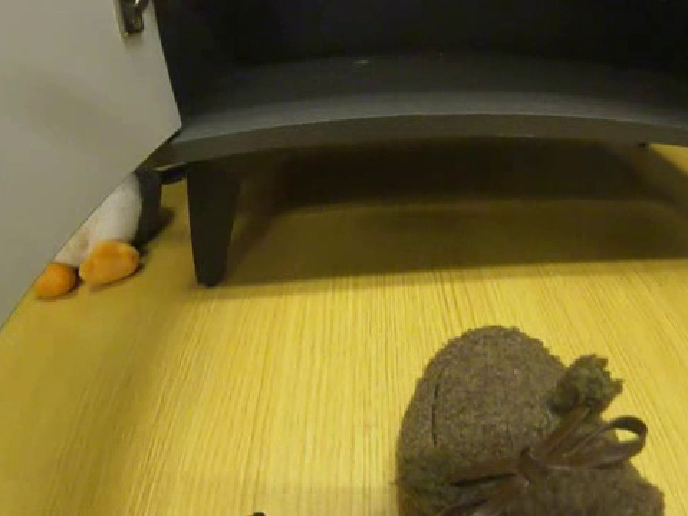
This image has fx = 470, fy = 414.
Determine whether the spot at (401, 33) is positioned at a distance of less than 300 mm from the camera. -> No.
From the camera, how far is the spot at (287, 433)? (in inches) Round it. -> 9 in.
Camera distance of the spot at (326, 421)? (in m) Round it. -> 0.22 m.
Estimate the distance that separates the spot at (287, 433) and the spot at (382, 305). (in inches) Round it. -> 4 in.
